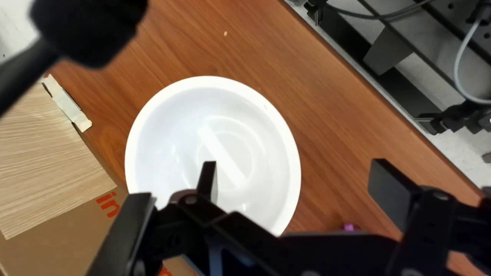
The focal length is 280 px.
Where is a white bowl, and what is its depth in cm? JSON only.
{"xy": [218, 145], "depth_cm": 37.9}
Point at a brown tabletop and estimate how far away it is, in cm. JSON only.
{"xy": [326, 103], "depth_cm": 33.9}
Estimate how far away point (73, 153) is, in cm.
43.1
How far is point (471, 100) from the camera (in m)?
0.324
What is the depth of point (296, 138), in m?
0.352
